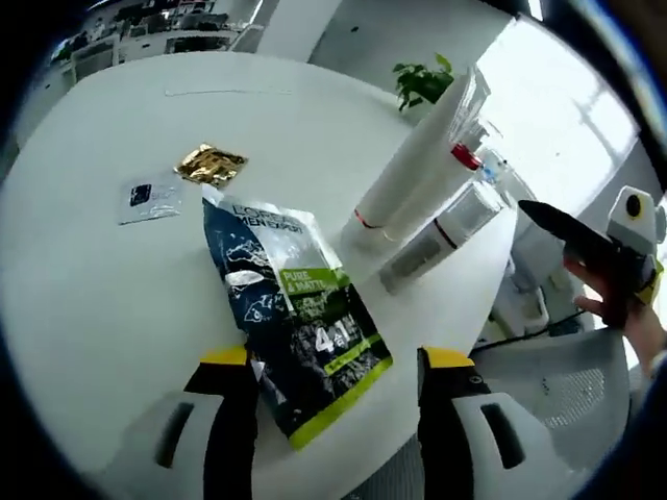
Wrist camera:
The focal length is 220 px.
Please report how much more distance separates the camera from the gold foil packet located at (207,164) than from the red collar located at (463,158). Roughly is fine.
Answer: 4 cm
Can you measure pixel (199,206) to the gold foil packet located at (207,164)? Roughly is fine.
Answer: 6 cm
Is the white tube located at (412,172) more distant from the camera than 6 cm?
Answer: Yep
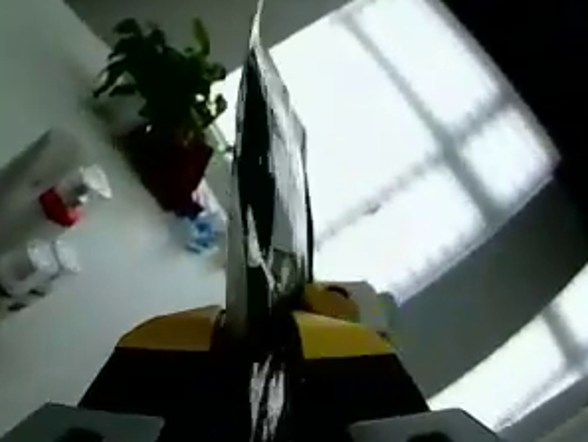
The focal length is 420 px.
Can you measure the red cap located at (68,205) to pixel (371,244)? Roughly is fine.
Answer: 228 cm
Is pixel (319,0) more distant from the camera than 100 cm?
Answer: Yep
